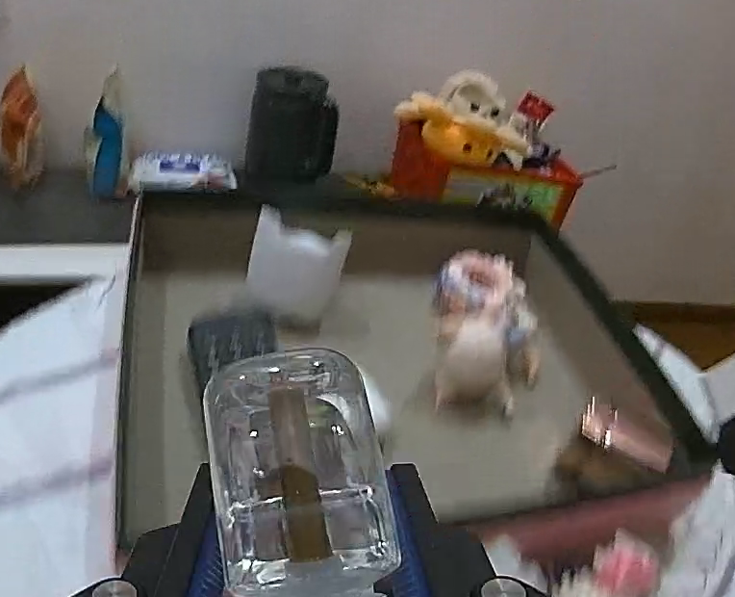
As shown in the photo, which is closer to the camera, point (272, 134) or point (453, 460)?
point (453, 460)

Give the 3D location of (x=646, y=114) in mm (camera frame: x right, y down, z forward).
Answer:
(705, -462, 1322)

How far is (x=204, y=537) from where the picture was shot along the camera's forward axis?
8.8 centimetres

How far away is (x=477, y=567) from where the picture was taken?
8.5 cm

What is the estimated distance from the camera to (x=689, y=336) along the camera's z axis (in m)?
1.828

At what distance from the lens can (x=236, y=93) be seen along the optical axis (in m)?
1.071

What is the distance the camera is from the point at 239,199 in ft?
1.172

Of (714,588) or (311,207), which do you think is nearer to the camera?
(714,588)

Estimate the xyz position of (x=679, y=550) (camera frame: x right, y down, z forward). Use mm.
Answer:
(177, 135, 275)

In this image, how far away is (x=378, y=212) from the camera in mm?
389

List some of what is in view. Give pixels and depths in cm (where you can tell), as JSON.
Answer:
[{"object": "clear glass bottle", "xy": [302, 466]}, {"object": "black kettle", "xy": [291, 124], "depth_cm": 98.8}, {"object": "pink brick toy", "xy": [622, 573], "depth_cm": 21.2}]

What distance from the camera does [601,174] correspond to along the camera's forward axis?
1.412m

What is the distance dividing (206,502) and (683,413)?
27.4 cm

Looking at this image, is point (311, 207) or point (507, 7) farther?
point (507, 7)

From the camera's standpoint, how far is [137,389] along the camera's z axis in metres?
0.282

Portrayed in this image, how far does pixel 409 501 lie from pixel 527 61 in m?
1.250

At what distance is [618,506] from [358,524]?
0.190 m

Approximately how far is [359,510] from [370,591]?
0.016 m
